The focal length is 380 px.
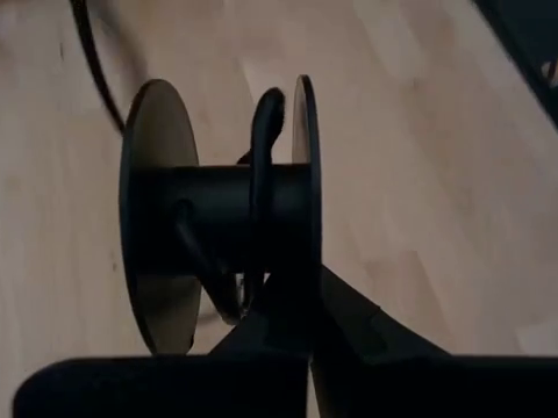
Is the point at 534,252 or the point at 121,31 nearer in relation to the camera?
the point at 534,252

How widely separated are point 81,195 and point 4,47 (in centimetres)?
20.4

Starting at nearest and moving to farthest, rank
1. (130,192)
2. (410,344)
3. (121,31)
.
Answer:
(410,344) → (130,192) → (121,31)

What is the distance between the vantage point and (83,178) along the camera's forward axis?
1.064ft

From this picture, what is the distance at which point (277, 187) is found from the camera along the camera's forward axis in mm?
102

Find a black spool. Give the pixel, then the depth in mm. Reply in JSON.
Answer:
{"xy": [222, 215], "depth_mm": 100}

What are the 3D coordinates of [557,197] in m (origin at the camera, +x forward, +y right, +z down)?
(0.312, 0.230, -0.009)

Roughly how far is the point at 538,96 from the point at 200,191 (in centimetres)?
36.6

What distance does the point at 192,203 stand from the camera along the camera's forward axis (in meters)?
0.10

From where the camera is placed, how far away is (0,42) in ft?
1.26

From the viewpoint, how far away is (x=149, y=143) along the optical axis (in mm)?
107

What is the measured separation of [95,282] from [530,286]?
0.33 meters

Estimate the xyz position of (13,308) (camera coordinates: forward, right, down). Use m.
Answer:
(0.283, -0.205, 0.077)

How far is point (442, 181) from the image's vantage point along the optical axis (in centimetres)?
31.8

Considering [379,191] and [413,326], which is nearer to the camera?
[413,326]

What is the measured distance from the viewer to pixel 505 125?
337 mm

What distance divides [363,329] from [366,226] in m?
0.24

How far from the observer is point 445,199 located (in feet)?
1.02
